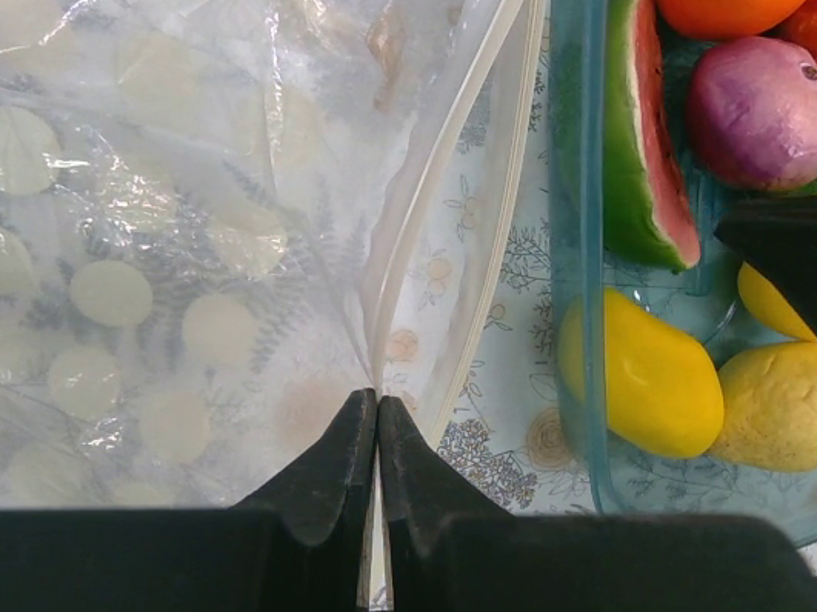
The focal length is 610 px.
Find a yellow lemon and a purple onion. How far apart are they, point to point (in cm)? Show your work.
Yellow lemon: at (796, 408), depth ≈ 31.7 cm
Purple onion: at (765, 114), depth ≈ 26.2 cm
Difference across the image ≈ 14.5 cm
Depth difference = 31.7 − 26.2 = 5.5 cm
Distance = √(difference across the image² + depth difference²) = √(14.5² + 5.5²) = 15.5 cm
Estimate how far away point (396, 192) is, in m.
0.29
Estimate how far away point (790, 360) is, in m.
0.33
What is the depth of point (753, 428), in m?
0.33
